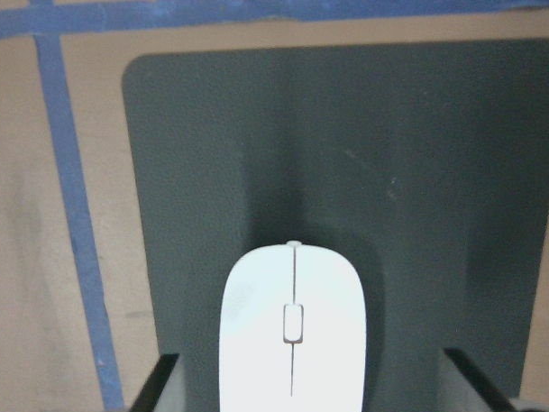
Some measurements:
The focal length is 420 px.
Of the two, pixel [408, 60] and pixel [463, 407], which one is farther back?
pixel [408, 60]
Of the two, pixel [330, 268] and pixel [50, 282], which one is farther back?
pixel [50, 282]
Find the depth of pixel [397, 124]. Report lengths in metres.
0.156
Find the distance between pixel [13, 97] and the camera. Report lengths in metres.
0.158
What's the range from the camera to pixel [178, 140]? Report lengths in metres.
0.161
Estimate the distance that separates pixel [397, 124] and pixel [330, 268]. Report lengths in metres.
0.060
